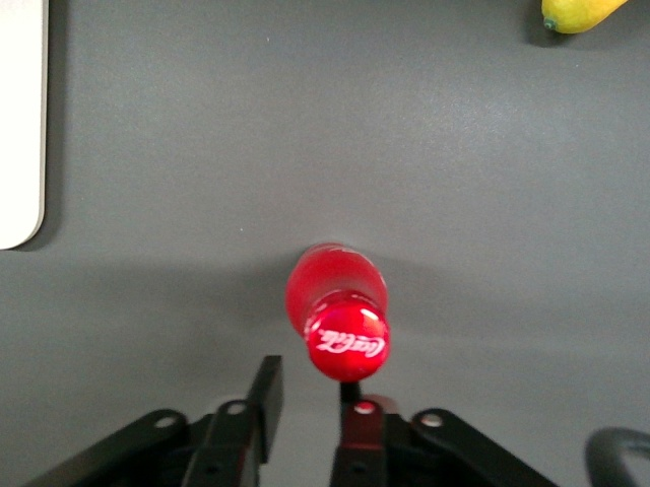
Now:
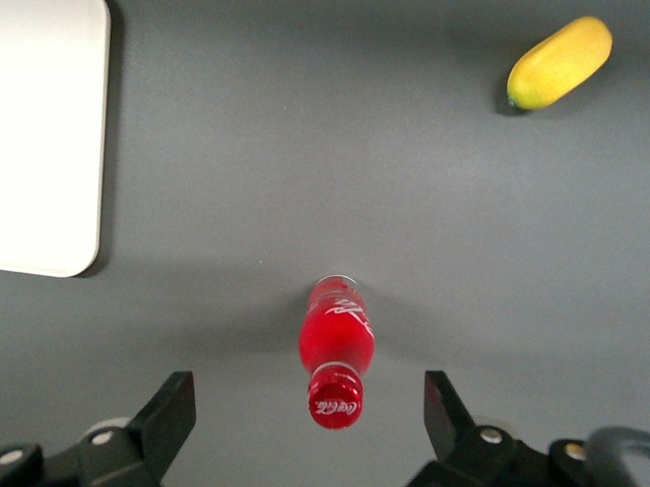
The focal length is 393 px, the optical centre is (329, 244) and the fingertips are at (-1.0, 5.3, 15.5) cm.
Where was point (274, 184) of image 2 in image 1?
[257, 134]
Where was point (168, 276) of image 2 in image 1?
[128, 248]
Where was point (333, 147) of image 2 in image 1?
[328, 87]
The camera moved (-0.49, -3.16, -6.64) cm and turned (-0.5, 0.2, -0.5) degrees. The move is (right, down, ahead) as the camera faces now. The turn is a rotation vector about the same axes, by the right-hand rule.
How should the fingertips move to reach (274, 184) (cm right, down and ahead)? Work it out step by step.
Same point in image 1: (257, 134)
Lens distortion: small
With the camera's turn undone = (257, 134) rotated by (0.5, -0.2, 0.5) degrees = (256, 130)
Parallax in y = 130 - 184 = -54 px
Pixels from centre = 130 - 244 = -114 px
Depth = (focal length * move down - pixels from centre * move ahead) / parallax = (393 * (-3.16) - (-114) * (-6.64)) / (-54) = (-1241.88 - 756.96) / (-54) = -1998.84 / (-54) = 37.0 cm
Right of the camera = (x - centre x) * depth / focal length = (274 - 329) * 37.0 / 393 = -5.2 cm
Down from the camera = (y - centre y) * depth / focal length = (184 - 244) * 37.0 / 393 = -5.6 cm
Offset = (right, down, depth) - fingertips = (-5.2, -5.6, 37.0) - (-1.0, 5.3, 15.5) = (-4.2, -10.9, 21.5) cm
Is that point where the fingertips would close? no
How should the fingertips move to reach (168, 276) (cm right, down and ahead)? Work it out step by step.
Same point in image 1: (128, 248)
Lens distortion: small
With the camera's turn undone = (128, 248) rotated by (0.5, -0.2, 0.5) degrees = (126, 243)
Parallax in x = 126 - 168 = -42 px
Pixels from centre = 126 - 329 = -203 px
Depth = (focal length * move right - pixels from centre * move ahead) / parallax = (393 * (-0.49) - (-203) * (-6.64)) / (-42) = (-192.57 - 1347.92) / (-42) = -1540.49 / (-42) = 36.7 cm
Right of the camera ≈ -15.2 cm
Down from the camera ≈ 3.1 cm
Offset = (right, down, depth) - fingertips = (-15.2, 3.1, 36.7) - (-1.0, 5.3, 15.5) = (-14.2, -2.2, 21.2) cm
Is that point where the fingertips would close? no
